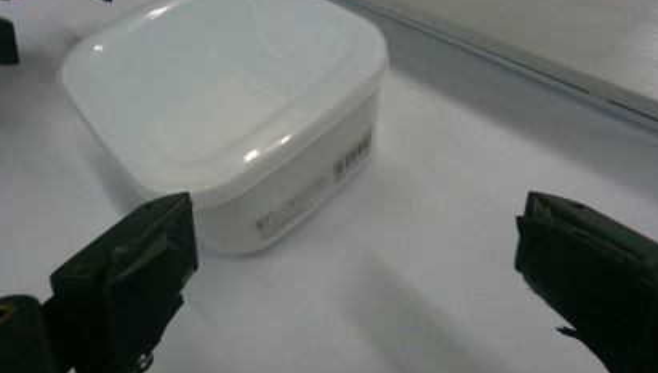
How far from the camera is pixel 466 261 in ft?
0.507

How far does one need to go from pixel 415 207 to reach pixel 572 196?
0.075 m

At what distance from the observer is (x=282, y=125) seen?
119mm

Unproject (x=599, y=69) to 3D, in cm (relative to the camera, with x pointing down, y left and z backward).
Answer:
(-6.4, -14.7, -18.9)

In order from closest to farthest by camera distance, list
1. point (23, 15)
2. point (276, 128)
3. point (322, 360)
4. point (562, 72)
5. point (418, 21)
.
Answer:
point (276, 128), point (322, 360), point (562, 72), point (418, 21), point (23, 15)

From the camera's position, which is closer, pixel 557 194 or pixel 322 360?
pixel 322 360

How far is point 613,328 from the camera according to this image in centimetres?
6.5

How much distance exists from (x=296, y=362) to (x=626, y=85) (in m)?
0.212

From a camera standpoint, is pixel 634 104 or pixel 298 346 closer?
pixel 298 346

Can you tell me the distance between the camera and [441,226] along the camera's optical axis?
16.5cm

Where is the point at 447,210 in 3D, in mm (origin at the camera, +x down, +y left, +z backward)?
(12, -57, -169)

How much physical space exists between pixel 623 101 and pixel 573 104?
0.070ft

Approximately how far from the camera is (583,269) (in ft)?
0.234

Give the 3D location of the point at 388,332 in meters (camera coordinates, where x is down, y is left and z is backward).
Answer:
(0.059, -0.024, -0.142)

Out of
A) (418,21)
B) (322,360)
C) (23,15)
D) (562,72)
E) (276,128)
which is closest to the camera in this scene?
(276,128)

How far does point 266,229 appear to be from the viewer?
0.148 meters

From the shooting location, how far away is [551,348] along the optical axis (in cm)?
13.4

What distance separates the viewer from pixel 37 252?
0.575ft

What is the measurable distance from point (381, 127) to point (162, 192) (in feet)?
0.419

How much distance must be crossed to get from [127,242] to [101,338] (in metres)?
0.017

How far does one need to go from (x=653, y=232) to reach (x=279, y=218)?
0.164 metres

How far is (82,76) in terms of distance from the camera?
14.7 cm
